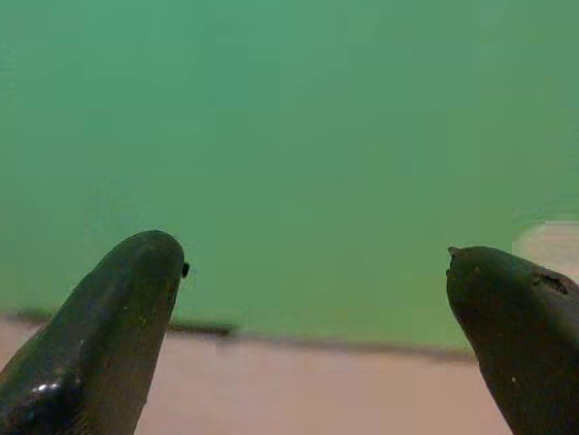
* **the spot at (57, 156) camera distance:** 26.5 cm.
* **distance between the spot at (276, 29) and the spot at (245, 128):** 5.4 cm.
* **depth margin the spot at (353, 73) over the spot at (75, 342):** 15.3 cm.
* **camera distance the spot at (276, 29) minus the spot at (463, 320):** 11.2 cm.
